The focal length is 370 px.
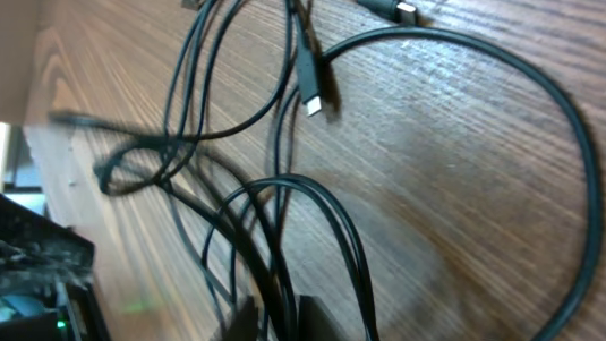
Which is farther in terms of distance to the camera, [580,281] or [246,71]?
[246,71]

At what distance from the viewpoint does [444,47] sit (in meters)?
0.14

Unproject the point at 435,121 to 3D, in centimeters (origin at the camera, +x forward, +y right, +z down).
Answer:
(13.6, 4.8, -1.8)

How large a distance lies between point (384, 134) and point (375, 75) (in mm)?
25

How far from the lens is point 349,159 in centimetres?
16.1

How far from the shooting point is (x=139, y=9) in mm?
322

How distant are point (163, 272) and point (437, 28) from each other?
0.807 ft

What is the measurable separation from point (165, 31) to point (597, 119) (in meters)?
0.28

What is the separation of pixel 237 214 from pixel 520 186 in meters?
0.14

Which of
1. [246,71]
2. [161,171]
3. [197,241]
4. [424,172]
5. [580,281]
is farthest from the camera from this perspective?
[161,171]

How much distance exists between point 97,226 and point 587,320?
16.07 inches

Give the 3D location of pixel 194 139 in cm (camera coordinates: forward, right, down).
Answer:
(24.9, -7.5, -2.1)

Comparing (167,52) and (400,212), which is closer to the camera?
(400,212)

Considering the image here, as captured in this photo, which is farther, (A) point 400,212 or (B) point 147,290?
(B) point 147,290

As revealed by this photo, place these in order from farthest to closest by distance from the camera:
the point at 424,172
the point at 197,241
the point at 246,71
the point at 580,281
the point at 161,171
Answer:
the point at 161,171
the point at 197,241
the point at 246,71
the point at 424,172
the point at 580,281

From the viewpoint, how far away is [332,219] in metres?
0.16

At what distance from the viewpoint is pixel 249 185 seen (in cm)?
20.5

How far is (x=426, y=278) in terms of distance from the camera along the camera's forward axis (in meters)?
0.14

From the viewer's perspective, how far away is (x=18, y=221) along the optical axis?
11.9 cm

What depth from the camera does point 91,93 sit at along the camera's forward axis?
1.344ft

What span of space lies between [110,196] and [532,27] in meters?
0.36

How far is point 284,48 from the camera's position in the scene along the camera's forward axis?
0.19 metres

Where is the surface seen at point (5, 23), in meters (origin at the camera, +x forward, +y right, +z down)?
(0.616, -0.524, -0.260)
